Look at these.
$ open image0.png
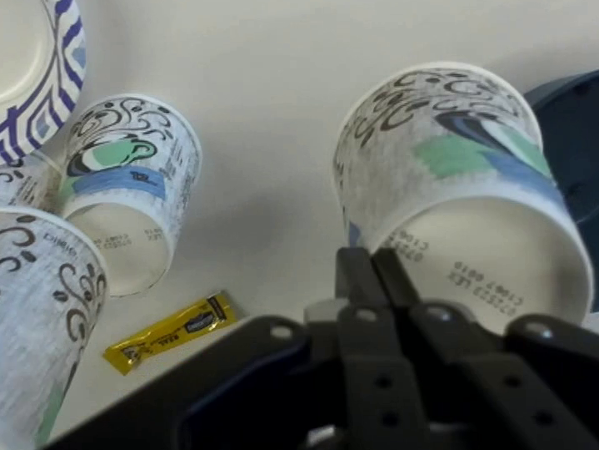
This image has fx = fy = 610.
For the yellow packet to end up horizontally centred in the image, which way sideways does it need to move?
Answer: Right
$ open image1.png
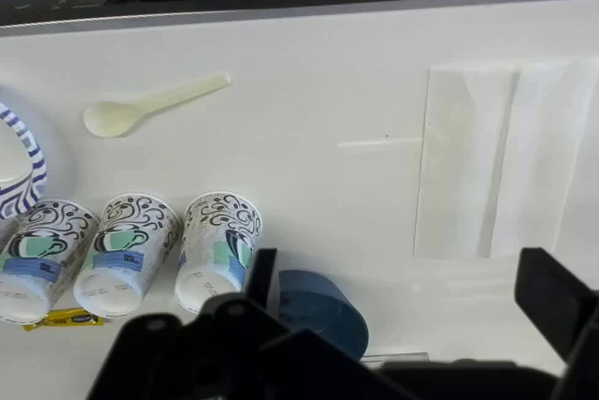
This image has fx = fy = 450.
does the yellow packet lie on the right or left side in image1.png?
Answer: Left
